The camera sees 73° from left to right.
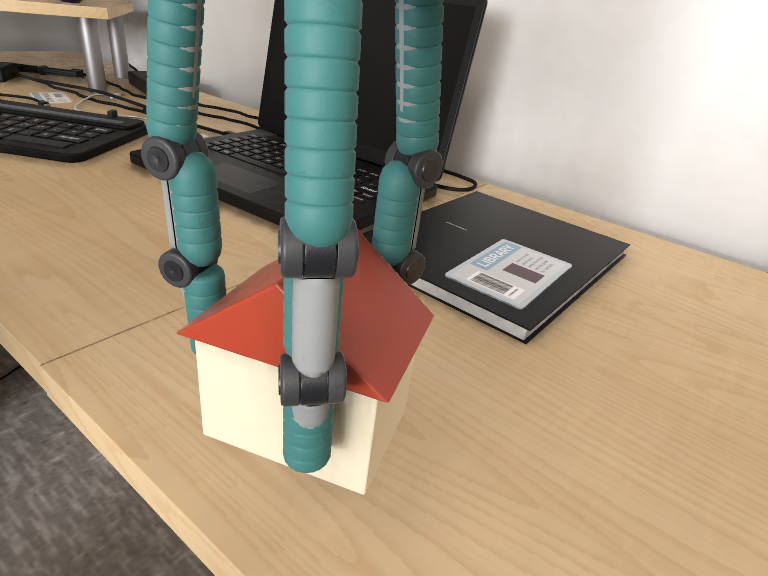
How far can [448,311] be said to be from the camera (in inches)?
17.01

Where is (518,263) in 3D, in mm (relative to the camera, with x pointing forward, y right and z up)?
(491, 128, 23)

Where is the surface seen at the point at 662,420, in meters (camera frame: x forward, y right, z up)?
(0.342, 0.185, -0.088)

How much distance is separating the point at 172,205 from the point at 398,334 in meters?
0.092

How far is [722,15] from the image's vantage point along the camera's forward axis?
1.836 ft

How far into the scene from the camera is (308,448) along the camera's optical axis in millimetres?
159

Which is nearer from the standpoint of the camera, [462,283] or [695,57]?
[462,283]

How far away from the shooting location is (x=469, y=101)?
77.4 centimetres

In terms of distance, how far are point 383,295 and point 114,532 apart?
3.582ft

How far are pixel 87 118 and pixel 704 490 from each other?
85.0cm

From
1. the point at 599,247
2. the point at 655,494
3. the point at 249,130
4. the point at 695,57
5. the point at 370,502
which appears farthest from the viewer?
the point at 249,130

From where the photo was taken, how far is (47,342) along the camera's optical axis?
1.126ft

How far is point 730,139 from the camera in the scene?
59.2cm

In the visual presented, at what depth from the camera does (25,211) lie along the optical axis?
51.0 cm

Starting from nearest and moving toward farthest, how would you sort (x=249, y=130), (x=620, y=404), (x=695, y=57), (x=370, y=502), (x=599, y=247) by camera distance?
(x=370, y=502) < (x=620, y=404) < (x=599, y=247) < (x=695, y=57) < (x=249, y=130)

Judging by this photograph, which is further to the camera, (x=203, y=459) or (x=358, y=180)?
(x=358, y=180)

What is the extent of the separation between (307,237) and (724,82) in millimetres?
650

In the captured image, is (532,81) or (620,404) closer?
(620,404)

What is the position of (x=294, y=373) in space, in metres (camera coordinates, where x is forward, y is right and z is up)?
(0.139, -0.024, -0.023)

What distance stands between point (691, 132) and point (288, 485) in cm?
61.4

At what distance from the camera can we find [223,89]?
1113mm

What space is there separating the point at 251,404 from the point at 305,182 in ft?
0.345

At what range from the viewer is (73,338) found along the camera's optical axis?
350 mm
